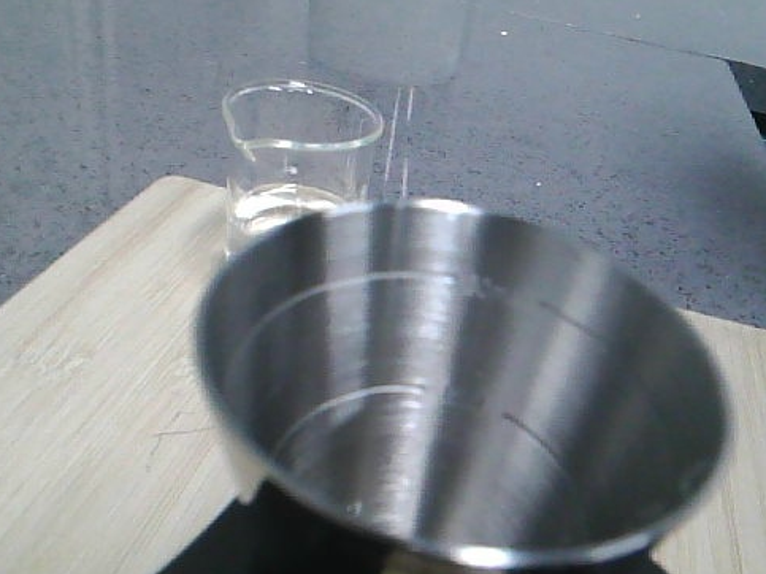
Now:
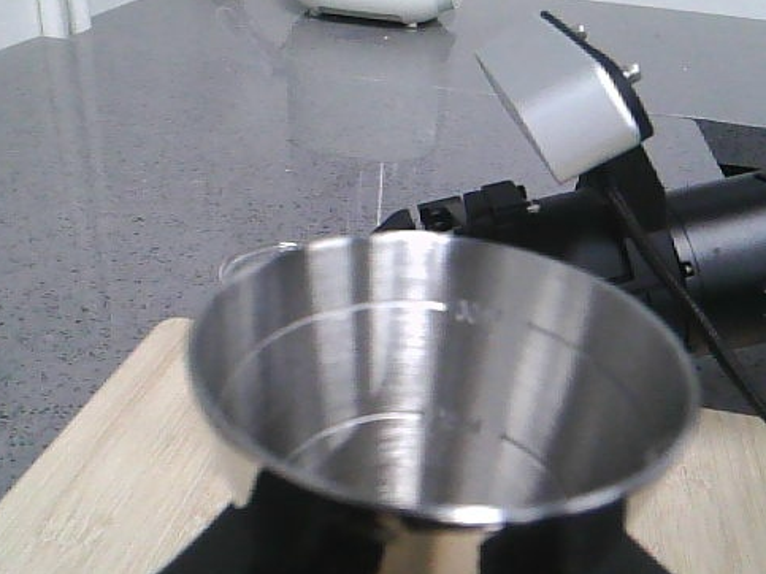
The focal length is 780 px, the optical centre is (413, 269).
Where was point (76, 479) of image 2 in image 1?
[61, 312]
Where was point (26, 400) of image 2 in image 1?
[16, 243]
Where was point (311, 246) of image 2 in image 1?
moved
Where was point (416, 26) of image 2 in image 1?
out of view
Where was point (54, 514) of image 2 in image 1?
[36, 340]
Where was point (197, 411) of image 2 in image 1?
[191, 265]
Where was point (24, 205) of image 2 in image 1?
[29, 65]
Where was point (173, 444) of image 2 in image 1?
[164, 292]
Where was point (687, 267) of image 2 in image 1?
moved
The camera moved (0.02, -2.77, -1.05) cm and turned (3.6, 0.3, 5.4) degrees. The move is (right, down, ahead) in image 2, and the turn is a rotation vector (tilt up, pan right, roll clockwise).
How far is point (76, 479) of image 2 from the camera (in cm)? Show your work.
Match in image 1: (61, 312)
Lens distortion: small
Without the rotation = (61, 312) rotated by (-3.6, -0.3, -5.4) degrees = (62, 395)
Shift in y = 395 - 479 = -84 px
Pixels from centre = 395 - 269 = 126 px
Depth = (focal length * move down - pixels from centre * move ahead) / shift = (780 * (-2.77) - 126 * (-1.05)) / (-84) = (-2160.6 - (-132.3)) / (-84) = -2028.3 / (-84) = 24.1 cm
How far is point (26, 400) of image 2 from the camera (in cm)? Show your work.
Match in image 1: (16, 243)
Lens distortion: small
Without the rotation = (16, 243) rotated by (-3.6, -0.3, -5.4) degrees = (12, 330)
Shift in y = 330 - 400 = -70 px
Pixels from centre = 330 - 269 = 61 px
Depth = (focal length * move down - pixels from centre * move ahead) / shift = (780 * (-2.77) - 61 * (-1.05)) / (-70) = (-2160.6 - (-64.05)) / (-70) = -2096.55 / (-70) = 30.0 cm
